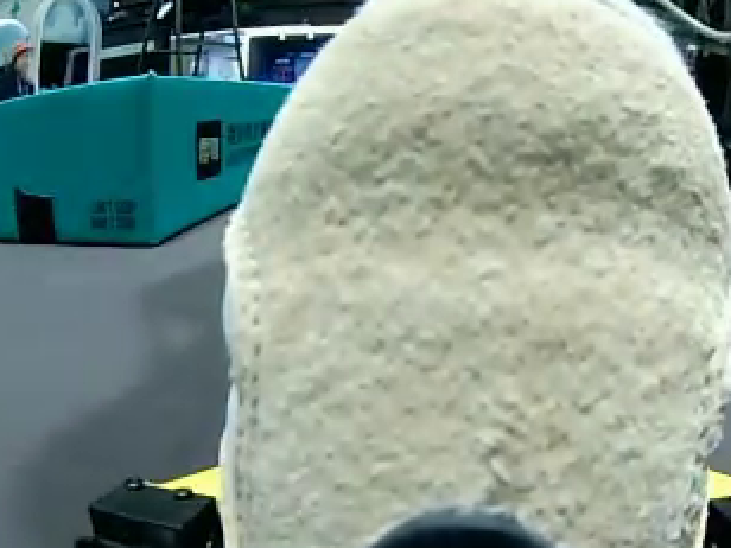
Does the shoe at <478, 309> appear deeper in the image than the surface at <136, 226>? No
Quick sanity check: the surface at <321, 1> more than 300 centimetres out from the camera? Yes
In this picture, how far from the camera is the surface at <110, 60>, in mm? Roughly 5398 millimetres from the viewpoint.
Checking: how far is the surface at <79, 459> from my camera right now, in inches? Its depth is about 5.9 inches.
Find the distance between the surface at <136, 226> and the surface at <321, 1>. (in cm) Around 606.9 centimetres.
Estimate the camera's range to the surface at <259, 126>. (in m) 0.594 metres or so.
